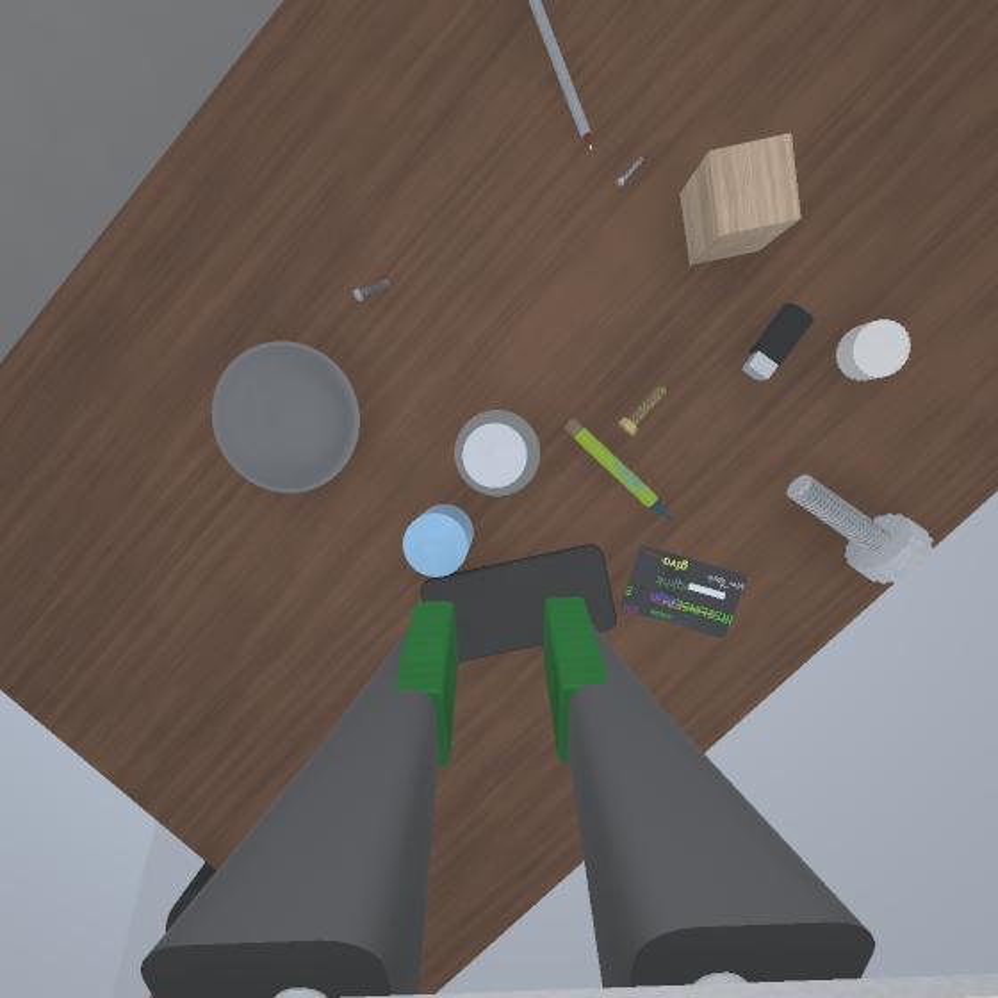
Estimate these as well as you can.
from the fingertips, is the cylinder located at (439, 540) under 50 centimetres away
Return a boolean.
True
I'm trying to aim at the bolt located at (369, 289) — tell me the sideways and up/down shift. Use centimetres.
8.9 centimetres left, 8.2 centimetres up.
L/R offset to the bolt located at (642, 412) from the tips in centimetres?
10.9 centimetres right.
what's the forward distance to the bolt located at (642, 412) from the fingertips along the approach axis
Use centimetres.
25.0 centimetres.
